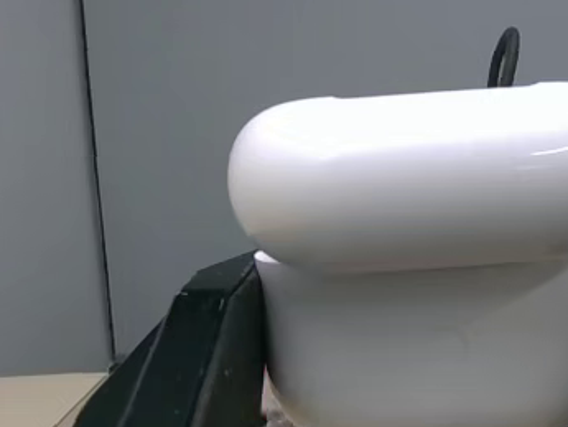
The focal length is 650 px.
[request] the depth at the surface at [419, 134], in millimetres?
[reply] 74 mm
[request] Say the depth of the surface at [310, 155]. I need it in millimetres.
[reply] 76 mm
[request] How far from the camera would you say the surface at [122, 368] is, in millimetres?
[reply] 72 mm
